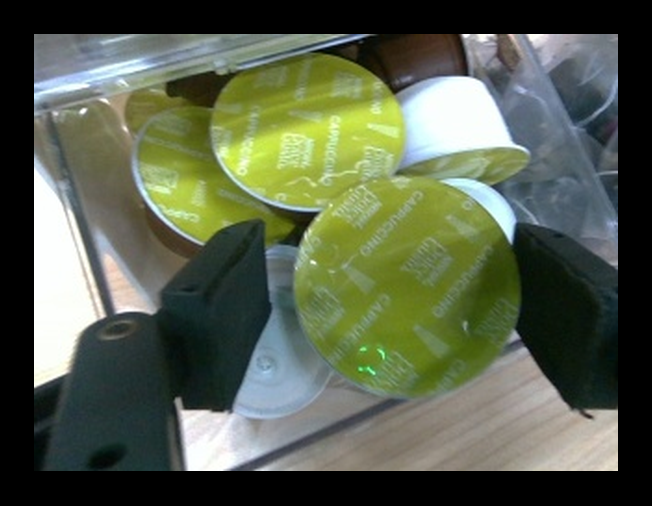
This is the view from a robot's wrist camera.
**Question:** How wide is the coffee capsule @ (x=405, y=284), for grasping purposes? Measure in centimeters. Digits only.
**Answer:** 5.3

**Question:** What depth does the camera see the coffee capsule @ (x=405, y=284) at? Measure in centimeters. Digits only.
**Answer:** 9.4

